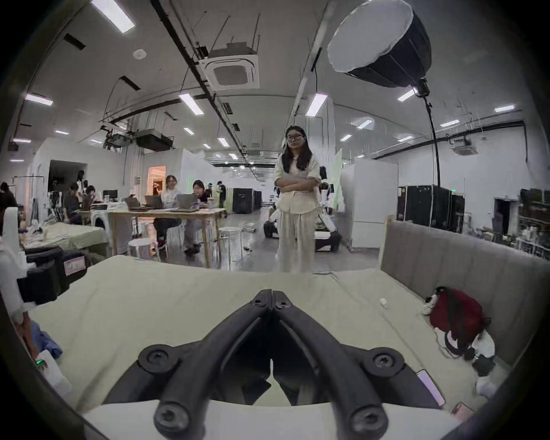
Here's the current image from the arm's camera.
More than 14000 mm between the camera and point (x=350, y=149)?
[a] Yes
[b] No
[b] No
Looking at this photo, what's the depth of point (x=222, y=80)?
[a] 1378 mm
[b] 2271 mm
[b] 2271 mm
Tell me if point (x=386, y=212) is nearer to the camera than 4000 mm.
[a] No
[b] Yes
[b] Yes
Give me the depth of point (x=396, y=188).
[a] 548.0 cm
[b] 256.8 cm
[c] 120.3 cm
[b] 256.8 cm
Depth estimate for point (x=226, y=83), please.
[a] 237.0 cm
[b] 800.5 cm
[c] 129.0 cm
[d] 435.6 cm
[a] 237.0 cm
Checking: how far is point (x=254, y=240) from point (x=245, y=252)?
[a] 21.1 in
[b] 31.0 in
[b] 31.0 in
